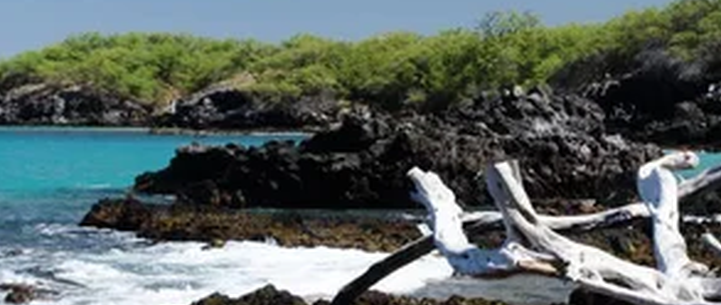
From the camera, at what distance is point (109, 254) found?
24.0 meters

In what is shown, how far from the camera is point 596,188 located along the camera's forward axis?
36835mm

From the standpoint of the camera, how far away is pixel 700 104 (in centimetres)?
6997

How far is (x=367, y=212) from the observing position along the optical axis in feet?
112

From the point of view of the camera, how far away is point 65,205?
3726cm

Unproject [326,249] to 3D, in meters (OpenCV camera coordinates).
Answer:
(-0.58, 1.67, 24.47)

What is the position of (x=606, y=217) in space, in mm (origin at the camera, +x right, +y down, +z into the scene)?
(1877, 500, 10695)

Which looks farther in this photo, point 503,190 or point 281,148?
point 281,148

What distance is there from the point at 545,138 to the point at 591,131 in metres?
2.82

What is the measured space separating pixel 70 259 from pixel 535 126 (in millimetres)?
18039

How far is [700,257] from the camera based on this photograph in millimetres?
21427

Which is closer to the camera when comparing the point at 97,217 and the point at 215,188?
the point at 97,217

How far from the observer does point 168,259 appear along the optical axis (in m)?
23.1

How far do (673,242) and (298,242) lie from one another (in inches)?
630

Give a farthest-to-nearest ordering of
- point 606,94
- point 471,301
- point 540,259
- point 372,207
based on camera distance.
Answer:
point 606,94 → point 372,207 → point 471,301 → point 540,259

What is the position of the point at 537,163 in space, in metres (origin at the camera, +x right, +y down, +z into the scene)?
(4.60, 0.29, 36.54)

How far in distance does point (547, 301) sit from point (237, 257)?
7.99 meters

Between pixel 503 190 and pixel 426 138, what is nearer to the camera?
pixel 503 190

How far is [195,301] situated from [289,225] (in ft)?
37.1

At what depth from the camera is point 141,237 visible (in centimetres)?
2718

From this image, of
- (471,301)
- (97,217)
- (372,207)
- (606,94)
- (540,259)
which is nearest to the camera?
(540,259)

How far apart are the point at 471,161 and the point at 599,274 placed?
2639 centimetres

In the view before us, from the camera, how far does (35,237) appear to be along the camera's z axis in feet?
91.2
